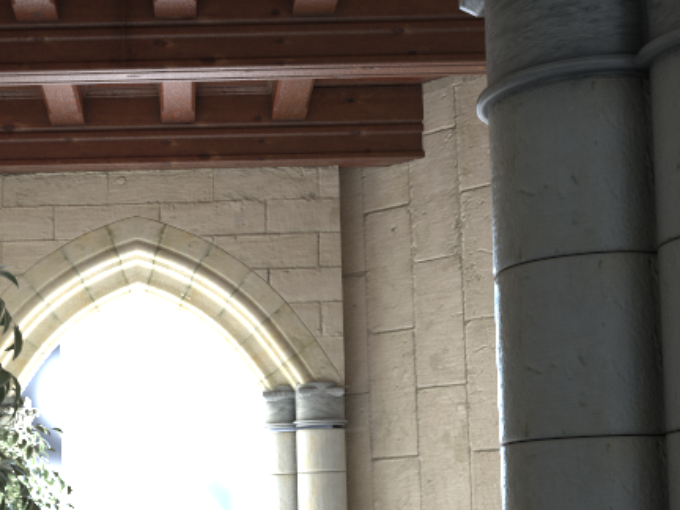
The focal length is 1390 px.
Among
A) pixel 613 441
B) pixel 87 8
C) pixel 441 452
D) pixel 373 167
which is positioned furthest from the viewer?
pixel 373 167

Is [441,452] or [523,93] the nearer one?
[523,93]

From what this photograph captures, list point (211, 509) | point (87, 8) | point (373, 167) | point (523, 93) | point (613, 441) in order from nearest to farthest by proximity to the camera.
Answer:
point (613, 441)
point (523, 93)
point (87, 8)
point (373, 167)
point (211, 509)

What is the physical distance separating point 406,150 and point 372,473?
1.73 metres

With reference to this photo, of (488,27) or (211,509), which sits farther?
(211,509)

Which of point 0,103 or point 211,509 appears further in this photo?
point 211,509

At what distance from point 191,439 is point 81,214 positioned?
88.1 inches

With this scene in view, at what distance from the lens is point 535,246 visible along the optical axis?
1.86 metres

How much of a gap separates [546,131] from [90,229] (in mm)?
5847

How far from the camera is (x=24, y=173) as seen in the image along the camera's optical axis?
7.52 m

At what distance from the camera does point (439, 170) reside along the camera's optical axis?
7.55 metres

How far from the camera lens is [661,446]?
1.79 meters

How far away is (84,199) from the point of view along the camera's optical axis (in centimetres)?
753

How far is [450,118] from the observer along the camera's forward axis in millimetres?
7552

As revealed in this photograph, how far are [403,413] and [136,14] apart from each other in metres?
2.63

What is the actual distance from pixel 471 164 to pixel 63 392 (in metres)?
3.32

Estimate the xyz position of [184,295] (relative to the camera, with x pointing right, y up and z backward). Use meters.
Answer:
(-0.85, -0.22, -7.64)

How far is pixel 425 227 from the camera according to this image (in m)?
7.56

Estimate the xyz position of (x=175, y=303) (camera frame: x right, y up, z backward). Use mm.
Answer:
(-902, -259, -7666)

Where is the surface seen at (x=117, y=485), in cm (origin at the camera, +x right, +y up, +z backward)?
(-147, -152, -906)

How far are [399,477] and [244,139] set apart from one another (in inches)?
77.9

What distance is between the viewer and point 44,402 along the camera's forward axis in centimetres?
912

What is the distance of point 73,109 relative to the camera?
720 centimetres
